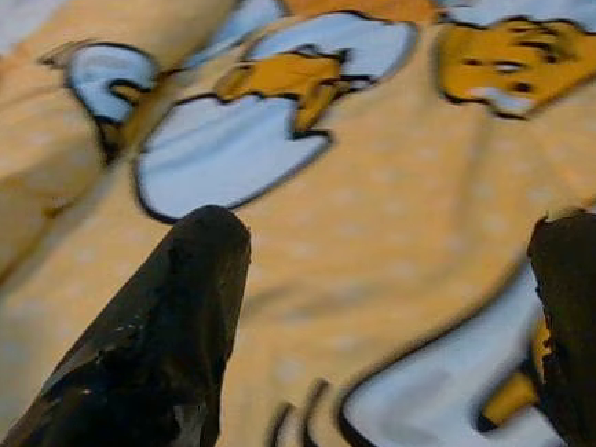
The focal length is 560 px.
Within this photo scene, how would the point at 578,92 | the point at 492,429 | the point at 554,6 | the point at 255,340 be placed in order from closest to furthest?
1. the point at 492,429
2. the point at 255,340
3. the point at 578,92
4. the point at 554,6

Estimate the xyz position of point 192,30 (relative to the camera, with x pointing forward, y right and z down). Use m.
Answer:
(0.443, -0.084, -0.153)

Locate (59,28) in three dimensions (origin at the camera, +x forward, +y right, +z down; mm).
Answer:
(462, -193, -159)

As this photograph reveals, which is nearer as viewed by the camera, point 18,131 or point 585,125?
point 585,125

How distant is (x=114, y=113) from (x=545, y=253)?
13.22 inches

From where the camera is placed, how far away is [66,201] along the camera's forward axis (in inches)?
13.78

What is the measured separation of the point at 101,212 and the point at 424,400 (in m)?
0.23

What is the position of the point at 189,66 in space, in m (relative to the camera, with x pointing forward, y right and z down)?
(0.440, -0.085, -0.123)

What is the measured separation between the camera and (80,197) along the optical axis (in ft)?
1.17

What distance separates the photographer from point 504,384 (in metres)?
0.21

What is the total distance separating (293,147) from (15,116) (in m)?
0.18

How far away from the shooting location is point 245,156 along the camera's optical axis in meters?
0.35

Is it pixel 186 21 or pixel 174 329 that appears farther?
pixel 186 21

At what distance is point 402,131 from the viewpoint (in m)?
0.33

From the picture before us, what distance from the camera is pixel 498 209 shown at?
0.27m

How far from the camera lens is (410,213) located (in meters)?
0.28

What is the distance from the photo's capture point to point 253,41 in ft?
1.49

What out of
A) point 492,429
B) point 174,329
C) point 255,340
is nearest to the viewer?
point 174,329

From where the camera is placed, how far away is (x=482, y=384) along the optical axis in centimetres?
21.3

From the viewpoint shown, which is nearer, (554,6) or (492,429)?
(492,429)

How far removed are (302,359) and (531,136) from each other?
176 millimetres

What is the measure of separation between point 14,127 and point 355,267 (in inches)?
9.49

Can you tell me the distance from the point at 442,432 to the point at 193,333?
164 mm
